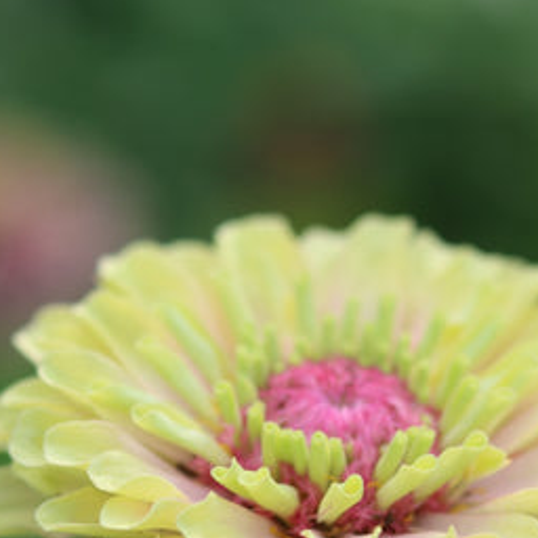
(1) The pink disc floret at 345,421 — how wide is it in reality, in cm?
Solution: 1.7 centimeters
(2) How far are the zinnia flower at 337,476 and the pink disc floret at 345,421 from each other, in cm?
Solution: 0.7 centimeters
